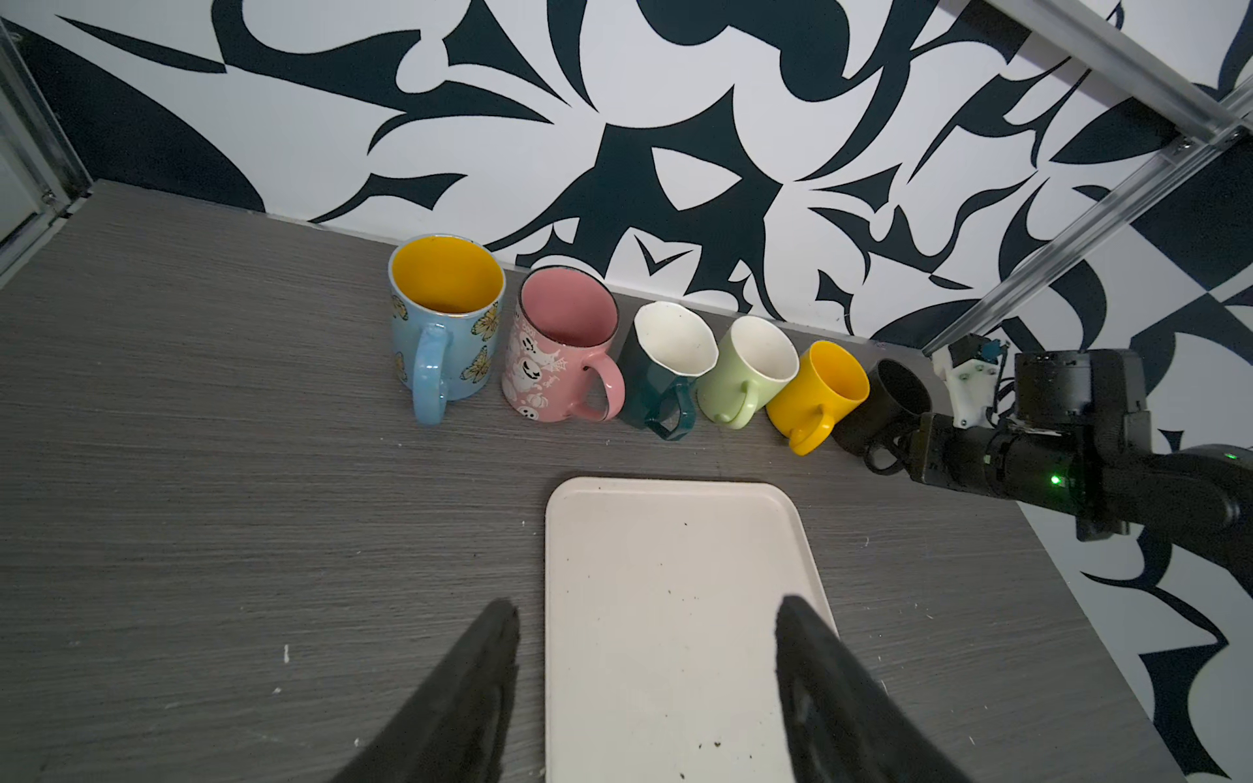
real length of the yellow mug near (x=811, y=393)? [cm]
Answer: Somewhere around 12.0 centimetres.
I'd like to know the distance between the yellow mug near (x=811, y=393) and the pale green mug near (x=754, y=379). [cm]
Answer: Approximately 9.1 centimetres.
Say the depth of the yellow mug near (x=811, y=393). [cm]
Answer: Maybe 48.5 centimetres.
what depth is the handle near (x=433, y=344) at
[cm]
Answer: 31.5 centimetres or so.
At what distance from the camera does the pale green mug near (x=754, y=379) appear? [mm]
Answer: Roughly 436 millimetres from the viewpoint.
